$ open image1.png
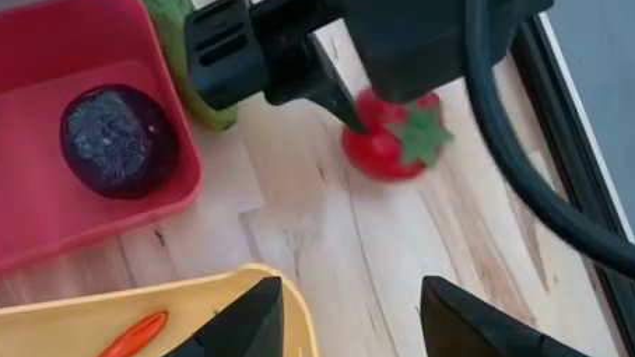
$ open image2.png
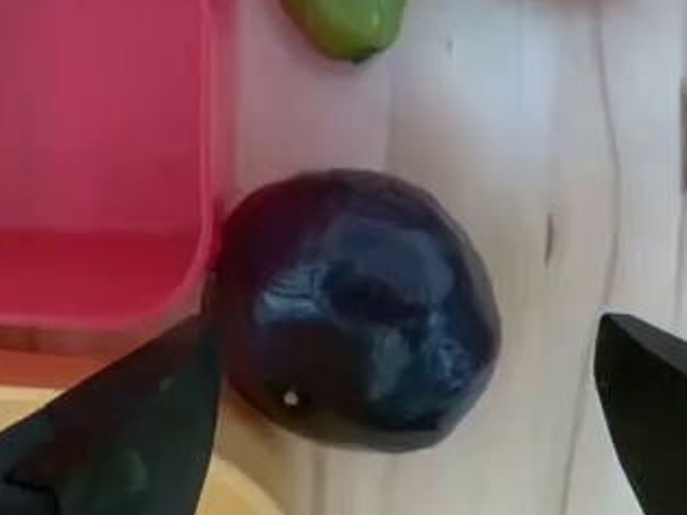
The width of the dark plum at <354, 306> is 6 centimeters.
